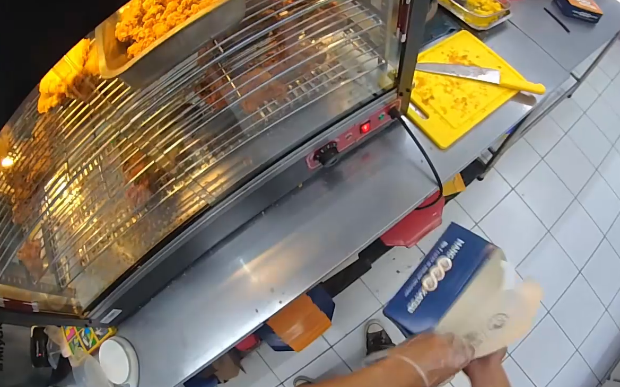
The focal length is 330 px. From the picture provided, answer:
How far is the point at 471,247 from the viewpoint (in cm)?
43.2

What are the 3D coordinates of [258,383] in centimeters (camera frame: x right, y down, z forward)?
(-29.4, 92.1, 139.6)

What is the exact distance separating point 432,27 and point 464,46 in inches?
4.70

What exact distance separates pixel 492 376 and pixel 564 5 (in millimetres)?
1247

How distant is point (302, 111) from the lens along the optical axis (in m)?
0.62

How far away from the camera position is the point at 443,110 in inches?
27.52

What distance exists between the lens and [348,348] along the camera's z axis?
1.32 metres

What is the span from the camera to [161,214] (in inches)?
23.13

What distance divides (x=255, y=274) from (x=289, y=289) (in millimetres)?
77

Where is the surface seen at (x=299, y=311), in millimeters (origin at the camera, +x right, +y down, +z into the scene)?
(-46, 404, 1074)

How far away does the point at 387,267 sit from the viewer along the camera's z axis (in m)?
1.43

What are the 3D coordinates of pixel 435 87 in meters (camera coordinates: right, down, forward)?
(0.297, -0.264, 0.722)

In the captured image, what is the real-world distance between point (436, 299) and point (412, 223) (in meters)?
0.76

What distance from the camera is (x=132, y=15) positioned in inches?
15.78

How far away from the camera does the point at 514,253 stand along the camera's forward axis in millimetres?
1312

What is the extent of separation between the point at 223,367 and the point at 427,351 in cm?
108.7

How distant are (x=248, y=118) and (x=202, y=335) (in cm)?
46.1

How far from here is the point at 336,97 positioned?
0.62 meters
